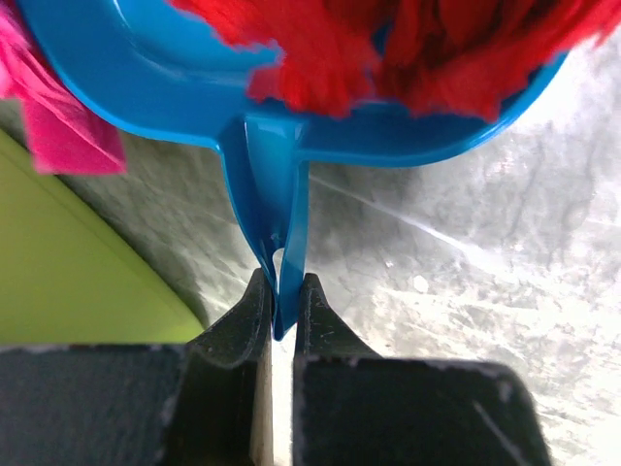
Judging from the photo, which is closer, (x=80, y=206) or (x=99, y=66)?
(x=99, y=66)

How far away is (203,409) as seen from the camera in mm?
37

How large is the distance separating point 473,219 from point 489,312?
0.05 meters

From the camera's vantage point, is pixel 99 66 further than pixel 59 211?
No

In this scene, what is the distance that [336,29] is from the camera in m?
0.08

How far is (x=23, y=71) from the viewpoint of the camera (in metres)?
0.09

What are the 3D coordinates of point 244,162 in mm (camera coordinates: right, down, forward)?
(-18, -20, 103)

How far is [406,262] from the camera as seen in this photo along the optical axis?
0.465ft

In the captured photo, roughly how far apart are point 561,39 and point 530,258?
77 millimetres

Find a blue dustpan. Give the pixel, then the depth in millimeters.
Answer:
[155,68], 107 millimeters

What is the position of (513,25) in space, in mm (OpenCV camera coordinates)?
(39, -40, 71)

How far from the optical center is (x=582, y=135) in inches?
3.66

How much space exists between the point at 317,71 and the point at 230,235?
0.09 metres

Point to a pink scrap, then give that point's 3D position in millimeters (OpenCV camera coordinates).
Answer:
[68, 126], at (-64, -29, 100)

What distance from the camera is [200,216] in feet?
0.51

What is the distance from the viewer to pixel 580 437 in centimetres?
19.6

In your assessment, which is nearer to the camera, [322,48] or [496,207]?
[322,48]

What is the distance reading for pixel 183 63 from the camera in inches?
4.20

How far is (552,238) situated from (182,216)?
0.14 m
